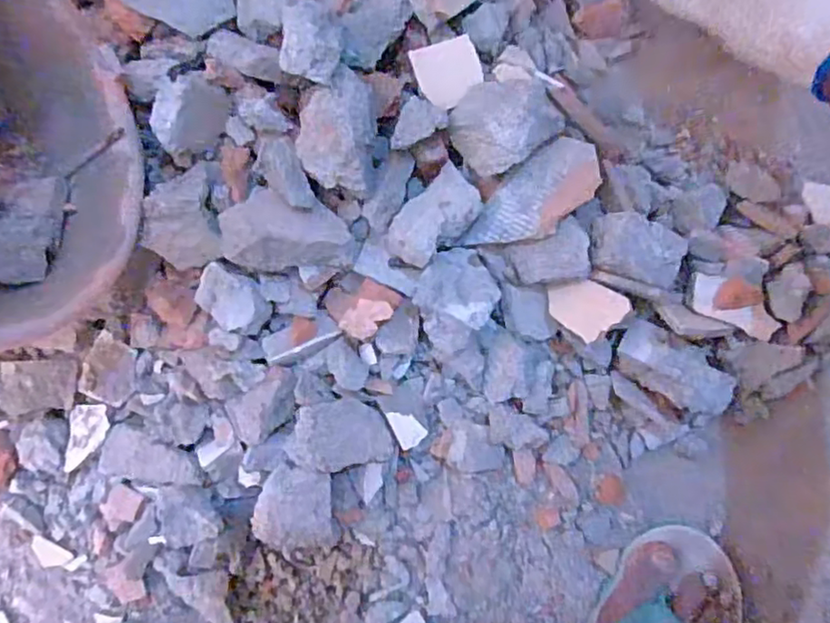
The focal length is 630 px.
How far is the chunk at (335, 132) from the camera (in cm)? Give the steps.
Edge pixels: (341, 66), (332, 188)
True span ≈ 8.2 cm
Span in the image = √((341 - 332)² + (188 - 66)²) = 122 px
Depth = focal length · true span / span in the image = 630 · 8.2 / 122 = 42.3 cm
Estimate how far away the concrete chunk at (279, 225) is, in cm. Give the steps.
Edge pixels: (221, 248), (355, 240)
True span ≈ 9.6 cm
Span in the image = √((355 - 221)² + (248 - 240)²) = 134 px
Depth = focal length · true span / span in the image = 630 · 9.6 / 134 = 45.1 cm
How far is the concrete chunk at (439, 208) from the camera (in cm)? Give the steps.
Edge pixels: (393, 257), (469, 182)
True span ≈ 7.6 cm
Span in the image = √((469 - 393)² + (257 - 182)²) = 107 px
Depth = focal length · true span / span in the image = 630 · 7.6 / 107 = 44.7 cm
